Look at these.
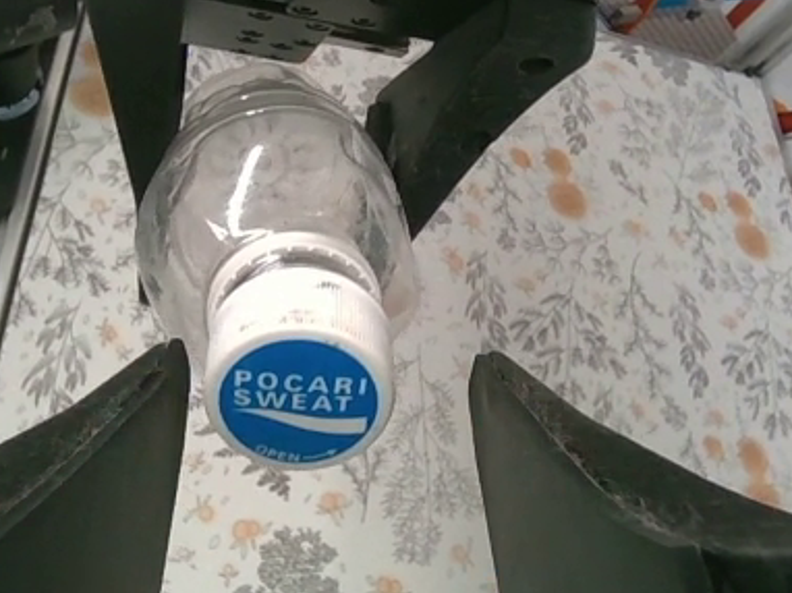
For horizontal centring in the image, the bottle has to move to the right.
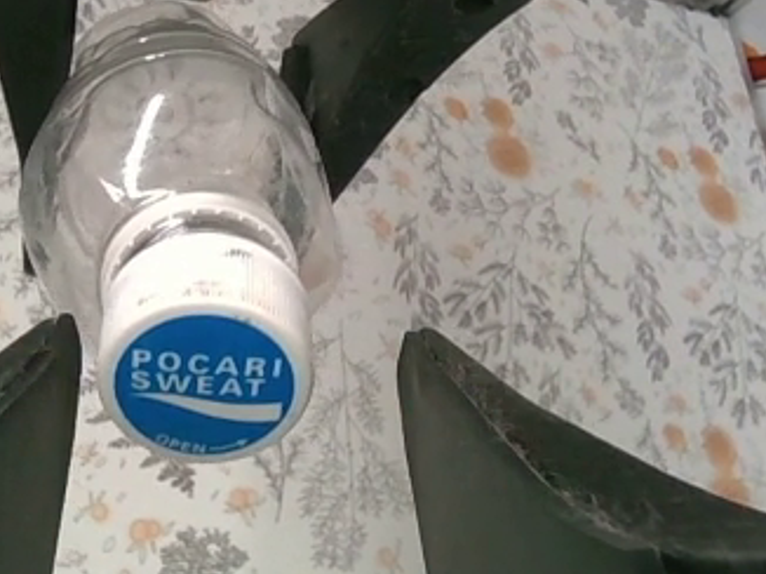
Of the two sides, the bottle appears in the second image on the left.
